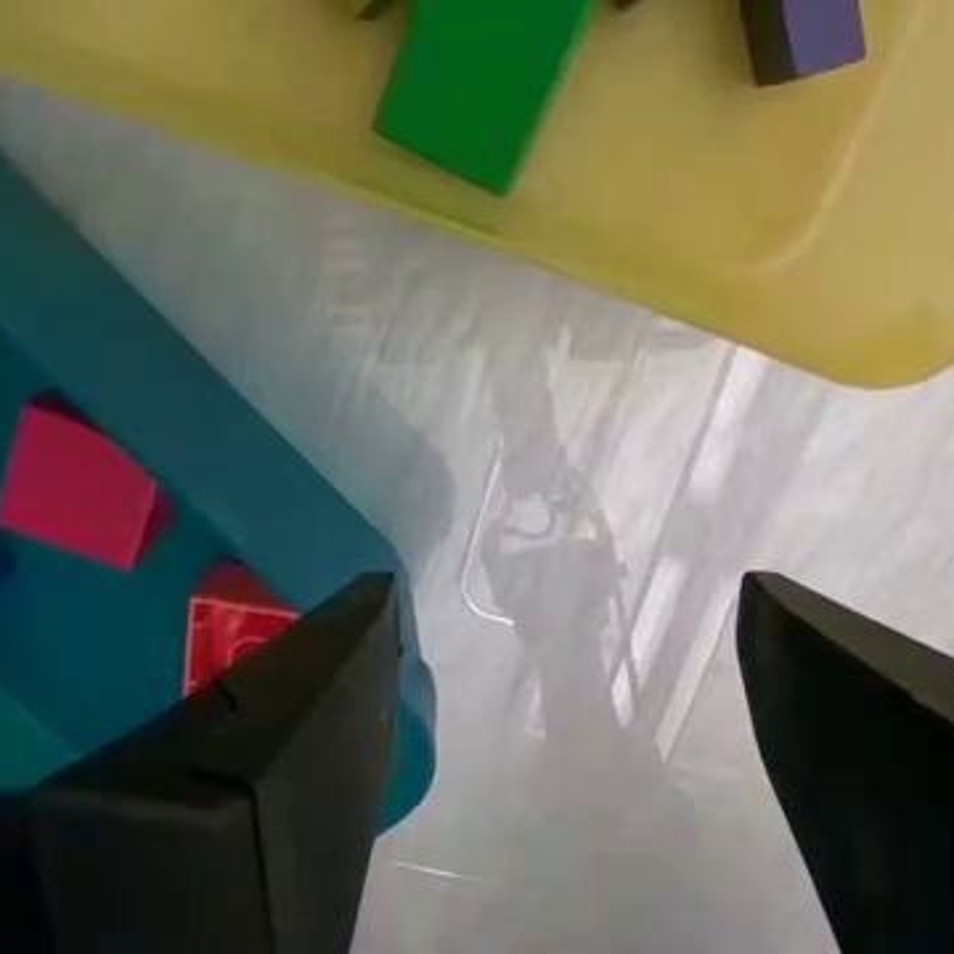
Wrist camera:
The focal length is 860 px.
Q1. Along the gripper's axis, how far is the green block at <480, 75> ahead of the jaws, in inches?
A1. 3.5 in

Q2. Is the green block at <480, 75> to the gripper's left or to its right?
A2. left

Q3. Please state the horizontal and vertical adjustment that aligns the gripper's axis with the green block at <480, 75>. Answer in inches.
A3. 0.4 in left, 2.8 in up

